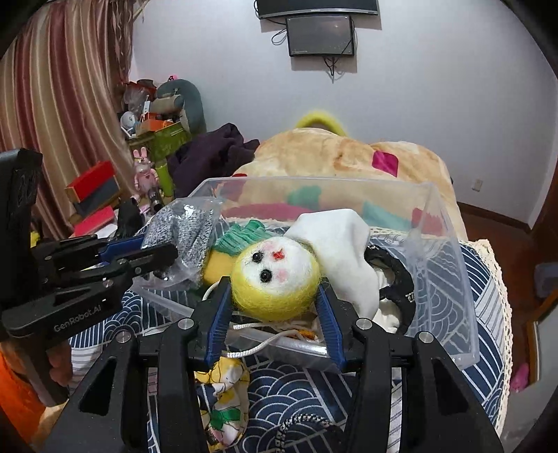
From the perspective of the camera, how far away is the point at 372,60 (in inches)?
34.18

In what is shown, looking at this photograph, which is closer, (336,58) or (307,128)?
(307,128)

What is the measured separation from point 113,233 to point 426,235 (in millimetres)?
875

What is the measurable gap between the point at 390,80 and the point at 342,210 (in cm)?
134.7

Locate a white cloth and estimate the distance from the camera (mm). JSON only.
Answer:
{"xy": [345, 244], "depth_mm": 124}

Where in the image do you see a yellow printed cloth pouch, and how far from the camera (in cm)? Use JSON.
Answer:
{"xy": [223, 394], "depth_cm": 12.0}

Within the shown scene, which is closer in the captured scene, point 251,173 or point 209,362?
point 209,362

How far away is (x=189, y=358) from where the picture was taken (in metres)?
0.061

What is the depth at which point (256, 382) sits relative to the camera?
13.7 centimetres

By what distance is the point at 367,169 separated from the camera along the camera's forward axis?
0.537 meters

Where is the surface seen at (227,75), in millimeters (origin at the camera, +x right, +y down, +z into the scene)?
(-324, -1123, 1233)

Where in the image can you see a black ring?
(398,279)

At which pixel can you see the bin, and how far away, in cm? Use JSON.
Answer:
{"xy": [450, 244], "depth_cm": 11.3}

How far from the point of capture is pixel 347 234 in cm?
12.9

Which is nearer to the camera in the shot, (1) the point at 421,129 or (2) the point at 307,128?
(2) the point at 307,128

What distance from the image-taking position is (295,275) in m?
0.101

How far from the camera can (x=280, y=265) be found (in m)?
0.103

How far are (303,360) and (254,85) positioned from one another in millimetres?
1570

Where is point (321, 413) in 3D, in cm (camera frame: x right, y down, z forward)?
(3.5, 12.9, 10.9)

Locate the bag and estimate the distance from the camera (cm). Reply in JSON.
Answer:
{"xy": [181, 227], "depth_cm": 16.4}

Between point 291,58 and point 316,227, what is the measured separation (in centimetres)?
141.7

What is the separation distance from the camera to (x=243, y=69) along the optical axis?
1175mm
